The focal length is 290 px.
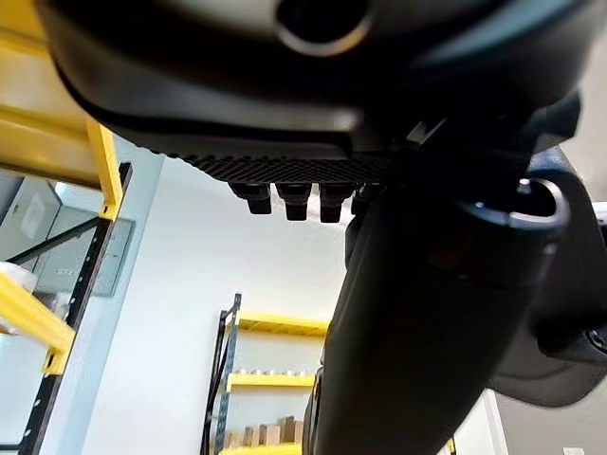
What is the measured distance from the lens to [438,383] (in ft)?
0.218

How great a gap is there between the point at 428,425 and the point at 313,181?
0.239 feet

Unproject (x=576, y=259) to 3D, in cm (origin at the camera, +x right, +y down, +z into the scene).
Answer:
(9.9, 0.8, 11.0)

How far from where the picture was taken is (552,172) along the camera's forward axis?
0.315 feet

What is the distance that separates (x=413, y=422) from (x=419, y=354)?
0.078 feet

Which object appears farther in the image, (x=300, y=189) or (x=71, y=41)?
(x=300, y=189)

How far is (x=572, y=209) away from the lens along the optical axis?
100 millimetres

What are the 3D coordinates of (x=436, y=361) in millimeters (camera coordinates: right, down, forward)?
(26, 27, 64)

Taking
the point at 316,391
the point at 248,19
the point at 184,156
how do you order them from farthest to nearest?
the point at 316,391, the point at 184,156, the point at 248,19

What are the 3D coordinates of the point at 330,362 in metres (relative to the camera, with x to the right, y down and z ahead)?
(0.004, 0.035, 0.081)

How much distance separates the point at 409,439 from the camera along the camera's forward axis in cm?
7.8

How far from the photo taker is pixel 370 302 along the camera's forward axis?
0.210 feet

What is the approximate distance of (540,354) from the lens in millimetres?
122

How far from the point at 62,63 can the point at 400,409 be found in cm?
10.2

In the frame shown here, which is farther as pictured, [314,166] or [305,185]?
[305,185]

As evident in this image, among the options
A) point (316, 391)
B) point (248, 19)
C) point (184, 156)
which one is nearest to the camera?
point (248, 19)

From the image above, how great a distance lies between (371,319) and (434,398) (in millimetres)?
26

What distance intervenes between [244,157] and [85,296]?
1004mm

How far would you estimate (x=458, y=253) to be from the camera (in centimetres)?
5.3

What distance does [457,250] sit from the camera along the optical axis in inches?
2.08

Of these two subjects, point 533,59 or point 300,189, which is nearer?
point 533,59

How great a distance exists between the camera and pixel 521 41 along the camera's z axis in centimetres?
4.3

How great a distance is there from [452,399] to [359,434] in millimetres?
29
